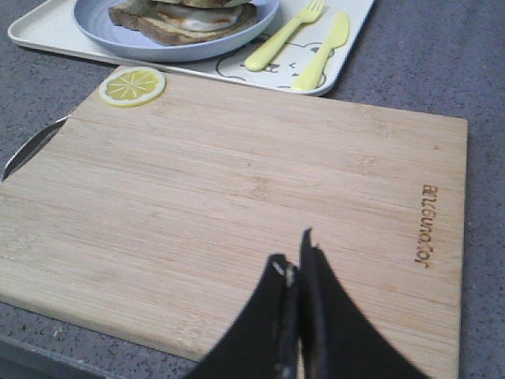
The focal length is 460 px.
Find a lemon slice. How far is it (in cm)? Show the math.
Location: (133, 87)
Endpoints: (99, 92), (165, 81)
Span in the image = √((165 - 99)² + (92 - 81)²) = 67 px
Actual span ≈ 5.9 cm
Depth = focal length · actual span / span in the image = 460 · 5.9 / 67 = 40.5 cm
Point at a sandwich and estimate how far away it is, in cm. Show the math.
Location: (180, 6)
Endpoints: (116, 5), (252, 5)
Span in the image = 252 - 116 = 136 px
Actual span ≈ 15.3 cm
Depth = focal length · actual span / span in the image = 460 · 15.3 / 136 = 51.8 cm
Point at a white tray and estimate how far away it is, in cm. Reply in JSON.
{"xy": [47, 29], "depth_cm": 54.1}
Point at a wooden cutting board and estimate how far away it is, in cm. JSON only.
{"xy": [137, 232], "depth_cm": 30.9}
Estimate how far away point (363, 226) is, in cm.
30.8
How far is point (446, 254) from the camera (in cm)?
29.1
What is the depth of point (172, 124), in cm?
39.0
